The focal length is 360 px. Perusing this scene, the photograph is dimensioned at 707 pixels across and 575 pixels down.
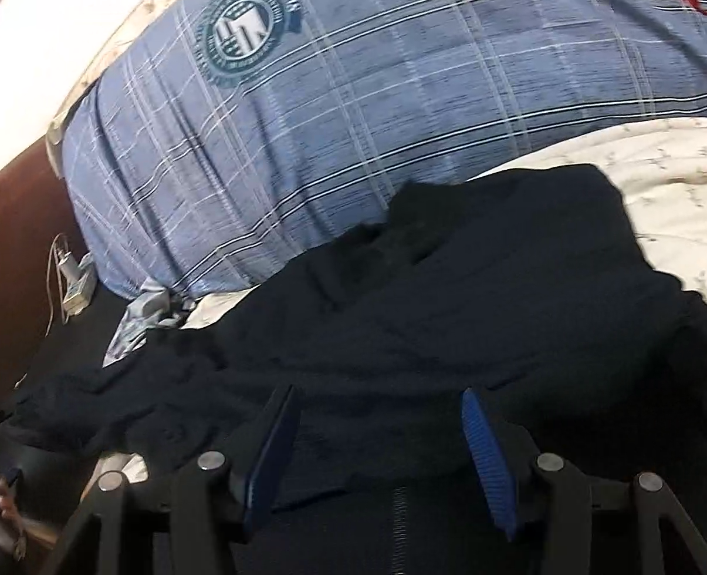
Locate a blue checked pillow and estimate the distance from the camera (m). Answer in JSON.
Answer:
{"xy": [412, 77], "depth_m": 0.339}

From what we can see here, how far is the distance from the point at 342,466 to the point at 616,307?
18.4cm

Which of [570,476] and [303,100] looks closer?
[570,476]

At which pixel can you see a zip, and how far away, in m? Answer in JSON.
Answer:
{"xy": [396, 570], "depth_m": 0.147}

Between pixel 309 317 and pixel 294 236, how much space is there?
0.525 ft

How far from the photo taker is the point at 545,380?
15.7cm

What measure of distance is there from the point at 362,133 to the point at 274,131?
0.106 metres

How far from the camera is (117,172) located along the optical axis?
1.482 feet

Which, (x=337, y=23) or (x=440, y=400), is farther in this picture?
(x=337, y=23)

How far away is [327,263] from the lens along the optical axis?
1.217ft

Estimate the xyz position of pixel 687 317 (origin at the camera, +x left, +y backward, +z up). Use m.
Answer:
(-0.171, -0.126, -0.014)

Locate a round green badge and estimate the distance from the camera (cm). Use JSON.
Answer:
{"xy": [246, 32], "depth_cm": 34.5}

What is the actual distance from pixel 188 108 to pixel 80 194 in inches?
11.36

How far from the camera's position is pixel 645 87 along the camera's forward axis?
0.255 m

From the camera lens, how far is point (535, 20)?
0.889 feet

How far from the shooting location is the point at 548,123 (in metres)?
0.318

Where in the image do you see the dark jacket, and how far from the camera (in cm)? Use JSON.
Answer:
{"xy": [441, 311], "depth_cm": 23.5}

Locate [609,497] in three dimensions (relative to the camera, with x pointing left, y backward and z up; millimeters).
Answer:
(-57, -56, -48)

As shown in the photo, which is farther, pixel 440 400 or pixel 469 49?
pixel 469 49

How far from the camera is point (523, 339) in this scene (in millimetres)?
182

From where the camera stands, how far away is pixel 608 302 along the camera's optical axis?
161mm
